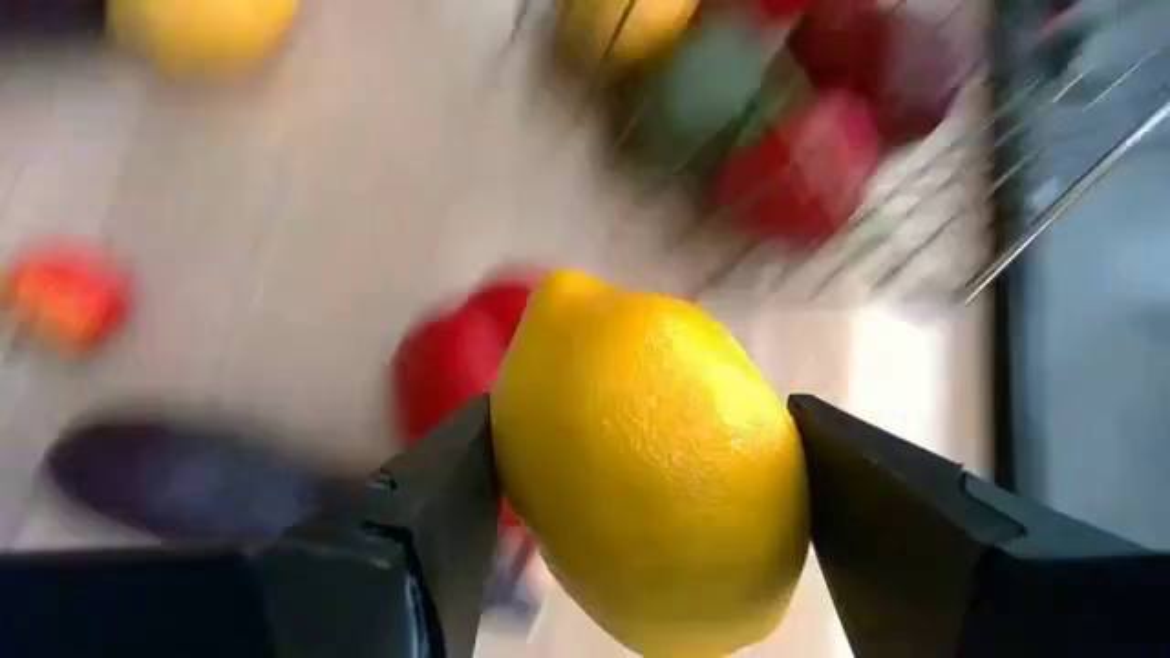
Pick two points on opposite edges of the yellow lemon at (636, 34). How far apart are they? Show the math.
Real span ≈ 5.6 cm
Endpoints: (560, 34), (680, 34)
Apparent span = 680 - 560 = 120 px
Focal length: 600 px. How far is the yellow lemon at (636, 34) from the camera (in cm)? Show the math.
Depth = focal length · real span / apparent span = 600 · 5.6 / 120 = 28.0 cm
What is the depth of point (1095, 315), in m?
0.421
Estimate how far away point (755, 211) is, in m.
0.261
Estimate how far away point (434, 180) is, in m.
0.254
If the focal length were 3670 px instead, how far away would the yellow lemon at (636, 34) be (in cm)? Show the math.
Depth = focal length · real span / apparent span = 3670 · 5.6 / 120 = 171.3 cm
